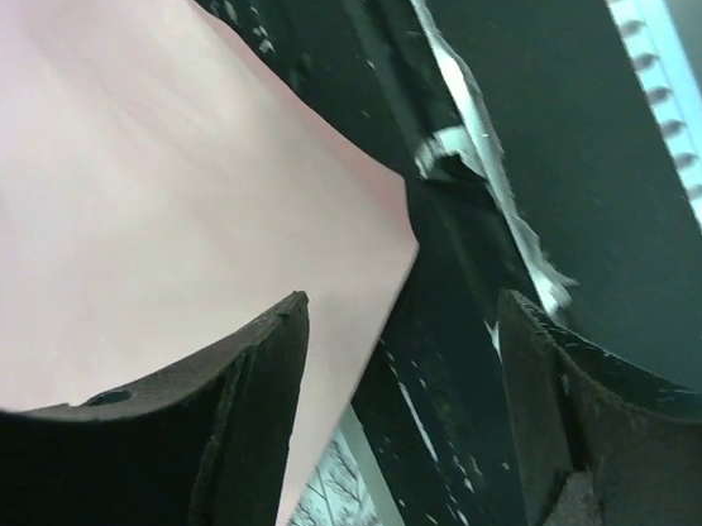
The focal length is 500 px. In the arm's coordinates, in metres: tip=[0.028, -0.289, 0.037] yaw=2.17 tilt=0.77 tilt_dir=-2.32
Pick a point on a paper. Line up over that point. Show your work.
Paper: at (175, 192)
Spot straight below the gripper: (417, 289)
Gap right in the image ≈ -0.093 m
Gap up in the image ≈ 0.033 m
Image right, in the arm's axes = (cos(yaw), sin(yaw)) = (cos(2.17), sin(2.17)) = (-0.564, 0.826)
Image up, in the arm's axes = (-sin(yaw), cos(yaw)) = (-0.826, -0.564)
Move = gap right × image right + gap up × image up = -0.093 × (-0.564, 0.826) + 0.033 × (-0.826, -0.564) = (0.025, -0.095) m
Target = tip + move = (0.028, -0.289) + (0.025, -0.095) = (0.053, -0.384) m
Distance to move = √(0.025² + (-0.095)²) = 0.098 m
Lined up before moving (within 0.02 m)? 0.098 ≥ 0.02, so no
